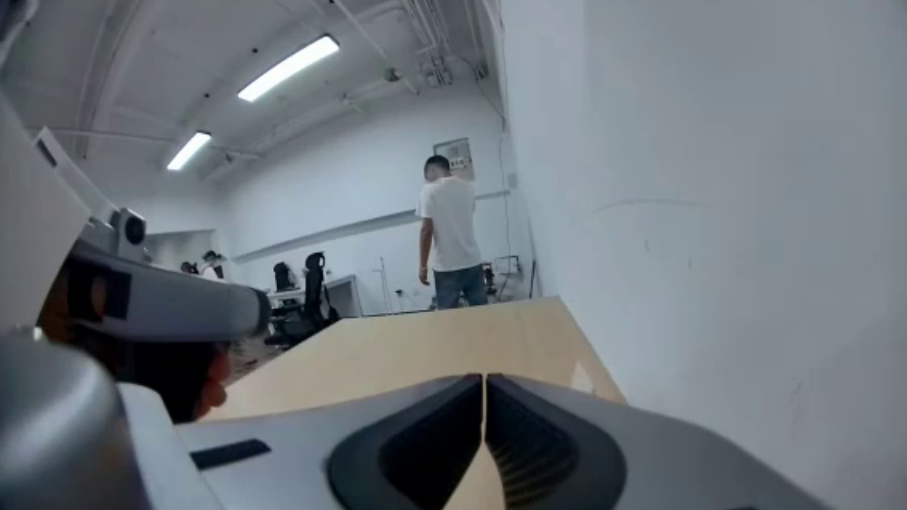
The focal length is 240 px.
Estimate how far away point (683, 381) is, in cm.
18.9
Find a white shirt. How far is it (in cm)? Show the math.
Pixel: (447, 202)
Edge pixels: (443, 178), (452, 269)
Size in pixels = √((452 - 443)² + (269 - 178)²) = 91 px
Real size ≈ 70.4 cm
Distance from the camera = focal length · real size / size in pixels = 240 · 70.4 / 91 = 185.7 cm
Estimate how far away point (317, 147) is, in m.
2.98
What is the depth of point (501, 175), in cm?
280.8
